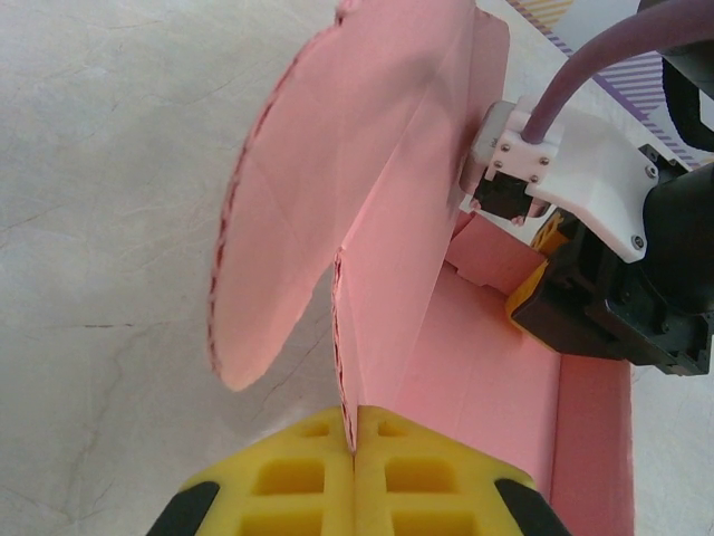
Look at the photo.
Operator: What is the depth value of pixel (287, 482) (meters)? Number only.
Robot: 0.072
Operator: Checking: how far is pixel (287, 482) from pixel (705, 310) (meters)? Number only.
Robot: 0.187
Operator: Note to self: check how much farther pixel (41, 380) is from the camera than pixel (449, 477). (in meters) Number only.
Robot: 0.091
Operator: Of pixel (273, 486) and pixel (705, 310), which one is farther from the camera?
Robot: pixel (705, 310)
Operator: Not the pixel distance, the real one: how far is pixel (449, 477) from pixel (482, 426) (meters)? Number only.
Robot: 0.166
